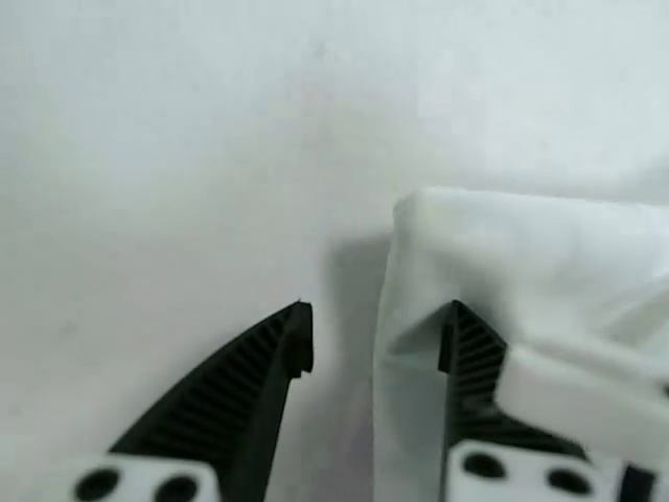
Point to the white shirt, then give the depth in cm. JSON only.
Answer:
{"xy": [523, 252], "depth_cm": 14.1}

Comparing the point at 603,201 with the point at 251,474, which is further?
the point at 603,201

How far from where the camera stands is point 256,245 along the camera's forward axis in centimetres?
14.6

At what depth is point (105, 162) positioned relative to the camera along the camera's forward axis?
0.458ft

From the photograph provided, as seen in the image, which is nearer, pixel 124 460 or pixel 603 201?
pixel 124 460

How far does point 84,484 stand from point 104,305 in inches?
3.08

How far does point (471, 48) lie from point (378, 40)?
0.103ft

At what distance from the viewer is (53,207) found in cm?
13.8

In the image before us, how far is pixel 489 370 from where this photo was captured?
0.100 meters

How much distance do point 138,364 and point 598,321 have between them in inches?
5.50

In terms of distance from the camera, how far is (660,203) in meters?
0.167

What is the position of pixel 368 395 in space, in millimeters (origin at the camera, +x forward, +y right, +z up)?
(152, 11, -47)

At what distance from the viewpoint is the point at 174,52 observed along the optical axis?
142mm

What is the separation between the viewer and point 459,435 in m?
0.082

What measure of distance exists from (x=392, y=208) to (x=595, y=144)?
0.075 metres

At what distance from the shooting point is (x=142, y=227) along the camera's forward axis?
0.141 meters

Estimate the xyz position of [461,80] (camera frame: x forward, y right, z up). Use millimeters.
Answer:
(156, 42, 56)

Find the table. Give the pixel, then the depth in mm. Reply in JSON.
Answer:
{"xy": [158, 157], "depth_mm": 142}
